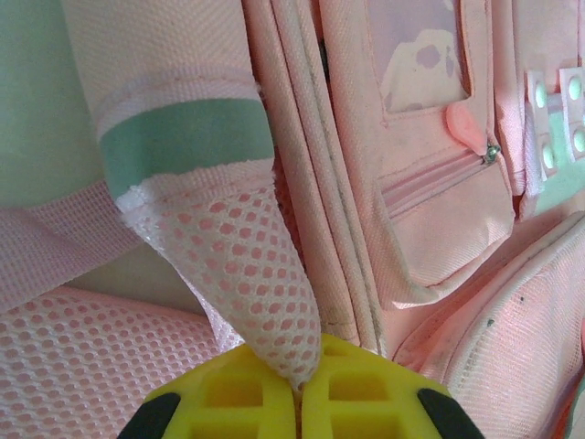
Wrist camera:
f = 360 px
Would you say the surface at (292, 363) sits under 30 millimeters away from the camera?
nope
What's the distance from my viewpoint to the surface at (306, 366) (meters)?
0.070 meters
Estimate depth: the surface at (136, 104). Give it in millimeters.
59 millimeters
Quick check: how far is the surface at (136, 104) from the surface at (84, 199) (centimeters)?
4.1 centimeters
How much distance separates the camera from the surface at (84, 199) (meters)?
0.088 meters
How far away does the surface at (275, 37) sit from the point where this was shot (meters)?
0.079 meters
